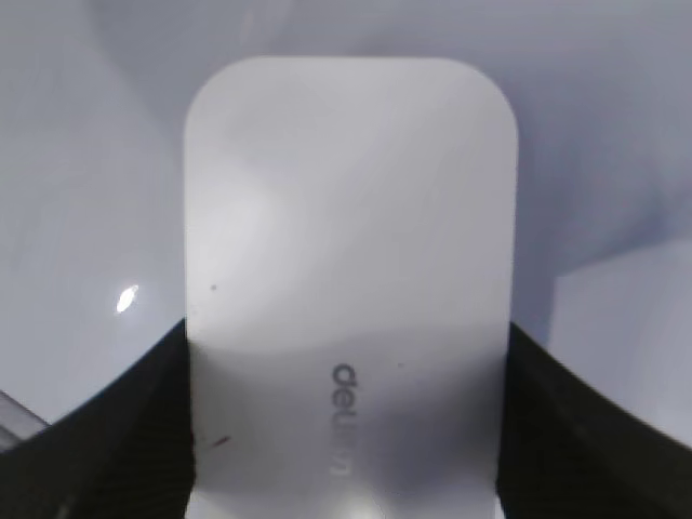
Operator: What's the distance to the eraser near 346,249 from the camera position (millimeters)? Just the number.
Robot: 94
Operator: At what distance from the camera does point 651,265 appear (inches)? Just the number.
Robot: 5.8
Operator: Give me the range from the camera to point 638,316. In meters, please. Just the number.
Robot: 0.152
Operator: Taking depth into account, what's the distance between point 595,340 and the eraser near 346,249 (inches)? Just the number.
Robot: 3.9
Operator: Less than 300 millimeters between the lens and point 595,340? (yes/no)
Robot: yes
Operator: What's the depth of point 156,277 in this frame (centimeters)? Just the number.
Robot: 15.9
